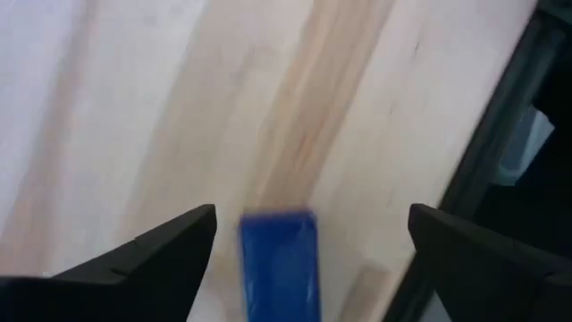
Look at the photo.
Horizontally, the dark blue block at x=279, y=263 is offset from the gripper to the left.
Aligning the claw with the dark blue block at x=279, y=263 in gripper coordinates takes 0.014 meters to the left and 0.030 meters down.
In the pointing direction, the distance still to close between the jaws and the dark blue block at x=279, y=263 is 0.009 meters.
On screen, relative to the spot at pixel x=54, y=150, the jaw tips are lower.
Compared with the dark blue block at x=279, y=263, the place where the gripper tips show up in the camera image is higher.
